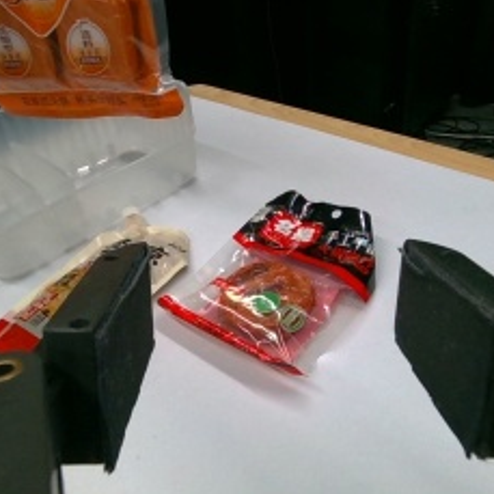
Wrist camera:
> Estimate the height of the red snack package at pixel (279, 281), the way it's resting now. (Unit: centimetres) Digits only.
2.4
